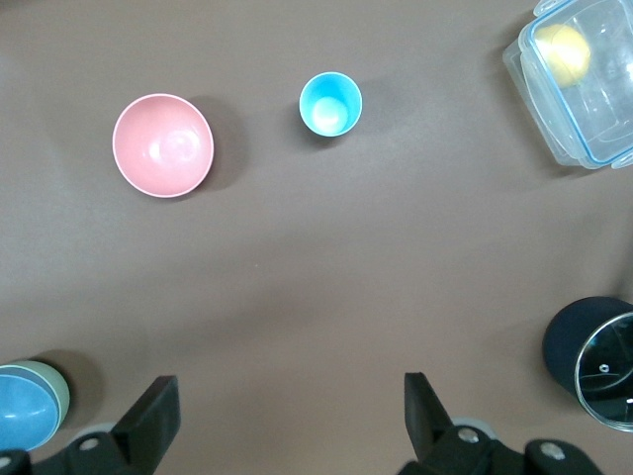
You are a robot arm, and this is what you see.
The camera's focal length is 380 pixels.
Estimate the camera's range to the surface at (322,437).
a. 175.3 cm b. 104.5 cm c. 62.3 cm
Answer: c.
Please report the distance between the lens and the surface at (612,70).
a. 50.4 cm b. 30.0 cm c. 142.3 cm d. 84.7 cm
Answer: a.
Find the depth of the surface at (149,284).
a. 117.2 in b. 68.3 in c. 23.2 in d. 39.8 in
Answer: c.
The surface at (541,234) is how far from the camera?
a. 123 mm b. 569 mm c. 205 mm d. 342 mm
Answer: b.
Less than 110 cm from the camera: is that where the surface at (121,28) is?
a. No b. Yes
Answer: b.
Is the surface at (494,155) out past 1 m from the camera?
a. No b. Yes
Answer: a.
